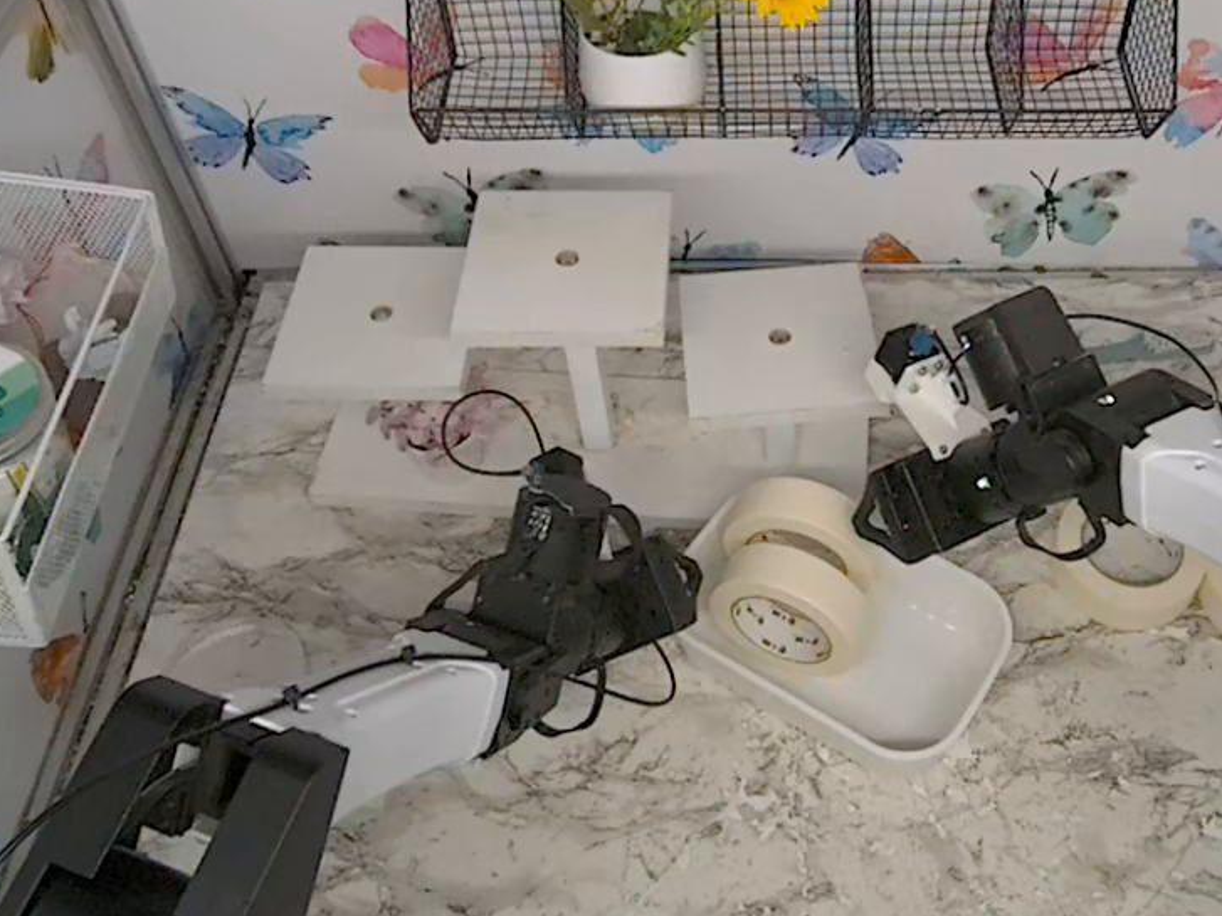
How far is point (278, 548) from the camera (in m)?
1.04
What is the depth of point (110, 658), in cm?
102.9
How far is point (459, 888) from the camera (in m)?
0.87
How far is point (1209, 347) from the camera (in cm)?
117.8
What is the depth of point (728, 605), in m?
0.93
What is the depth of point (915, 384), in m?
0.85
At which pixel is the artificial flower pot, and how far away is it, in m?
(642, 12), 0.947 m
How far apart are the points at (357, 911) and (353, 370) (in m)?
0.38
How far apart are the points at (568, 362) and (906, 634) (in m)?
0.34
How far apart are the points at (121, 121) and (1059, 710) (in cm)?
90.9
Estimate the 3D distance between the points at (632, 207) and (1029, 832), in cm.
53.9
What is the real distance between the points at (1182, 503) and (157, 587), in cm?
81.1
